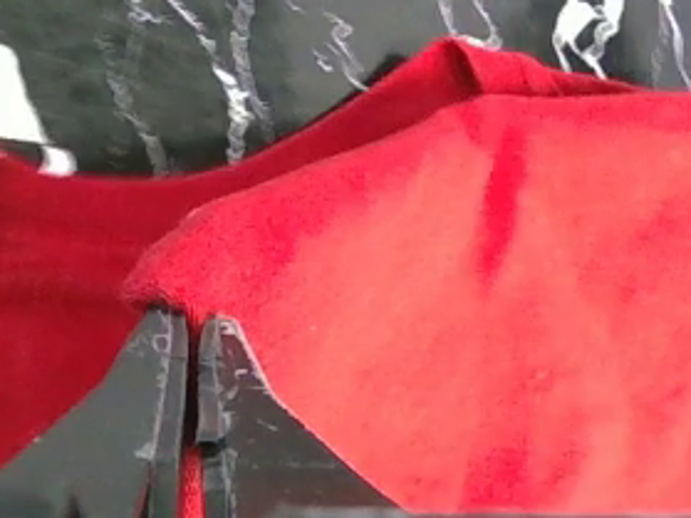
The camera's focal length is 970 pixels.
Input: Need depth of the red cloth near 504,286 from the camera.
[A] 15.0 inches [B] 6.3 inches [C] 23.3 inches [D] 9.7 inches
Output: [D] 9.7 inches
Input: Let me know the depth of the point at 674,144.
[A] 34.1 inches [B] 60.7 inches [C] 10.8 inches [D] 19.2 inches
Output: [C] 10.8 inches
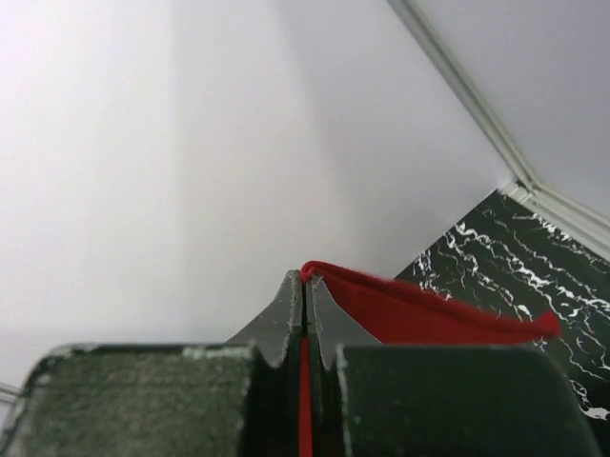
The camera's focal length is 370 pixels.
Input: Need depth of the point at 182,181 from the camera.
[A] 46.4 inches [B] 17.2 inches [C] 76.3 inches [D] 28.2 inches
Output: [D] 28.2 inches
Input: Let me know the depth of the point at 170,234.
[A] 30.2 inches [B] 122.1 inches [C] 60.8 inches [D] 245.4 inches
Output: [A] 30.2 inches
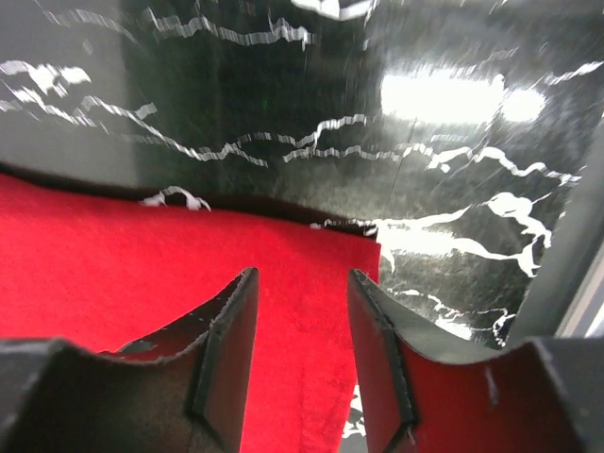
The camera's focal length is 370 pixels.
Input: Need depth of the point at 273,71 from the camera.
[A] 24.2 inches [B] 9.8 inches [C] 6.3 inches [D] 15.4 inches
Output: [C] 6.3 inches
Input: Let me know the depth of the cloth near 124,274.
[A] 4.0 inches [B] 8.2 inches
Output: [B] 8.2 inches
